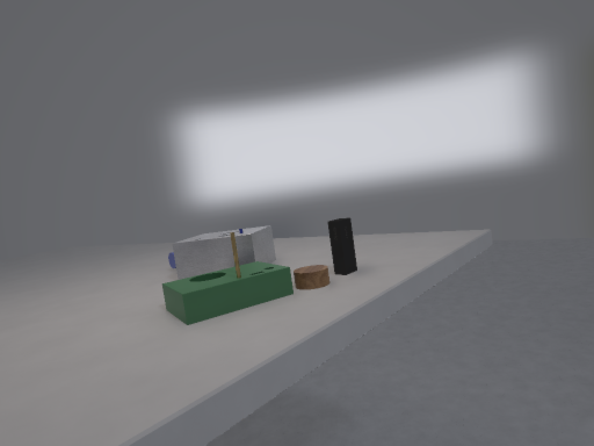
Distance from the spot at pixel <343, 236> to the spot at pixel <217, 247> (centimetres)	21.0cm
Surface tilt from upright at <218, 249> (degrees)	0 degrees
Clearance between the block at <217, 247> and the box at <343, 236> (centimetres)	13.6cm
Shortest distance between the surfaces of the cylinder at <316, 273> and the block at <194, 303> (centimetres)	1.5cm
